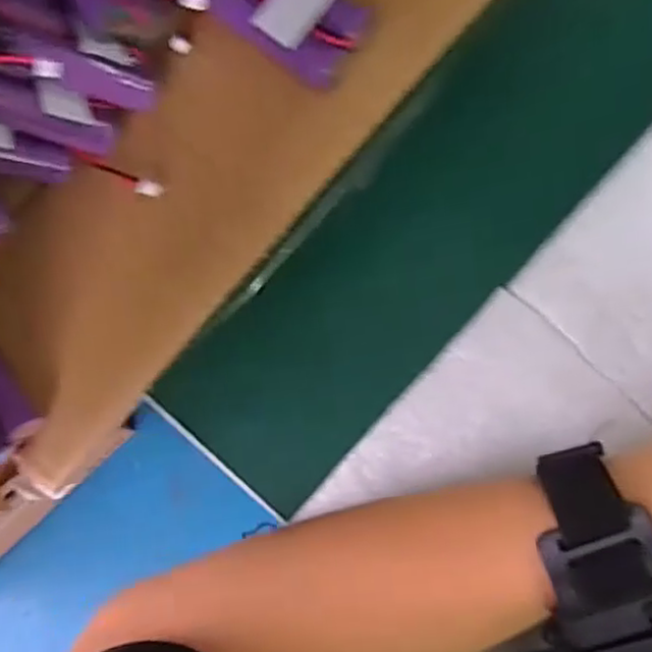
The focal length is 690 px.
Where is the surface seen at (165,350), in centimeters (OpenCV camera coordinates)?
(-7.4, 1.3, 30.8)

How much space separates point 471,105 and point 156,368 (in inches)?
7.15

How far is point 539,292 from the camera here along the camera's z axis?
0.983 ft

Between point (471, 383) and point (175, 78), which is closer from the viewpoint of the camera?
point (471, 383)

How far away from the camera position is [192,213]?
314mm

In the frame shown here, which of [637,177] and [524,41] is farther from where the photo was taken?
[524,41]

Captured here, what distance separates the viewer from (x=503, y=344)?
11.58 inches

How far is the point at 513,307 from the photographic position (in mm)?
299

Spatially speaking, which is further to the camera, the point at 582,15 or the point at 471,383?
the point at 582,15

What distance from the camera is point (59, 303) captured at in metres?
0.309

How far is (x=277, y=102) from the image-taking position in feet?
1.062

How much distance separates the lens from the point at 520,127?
1.092ft

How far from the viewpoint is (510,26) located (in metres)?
0.338

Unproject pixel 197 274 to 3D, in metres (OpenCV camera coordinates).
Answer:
(-0.060, -0.021, 0.312)

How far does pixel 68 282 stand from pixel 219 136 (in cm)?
9.4

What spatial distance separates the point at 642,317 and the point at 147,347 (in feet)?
0.681

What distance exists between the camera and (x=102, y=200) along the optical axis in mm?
316

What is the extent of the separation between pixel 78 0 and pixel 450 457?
0.238m

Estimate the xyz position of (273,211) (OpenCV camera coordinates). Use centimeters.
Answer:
(-2.6, -4.8, 31.8)

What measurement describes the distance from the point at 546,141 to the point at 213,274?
15.9cm

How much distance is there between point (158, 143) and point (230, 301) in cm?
7.7
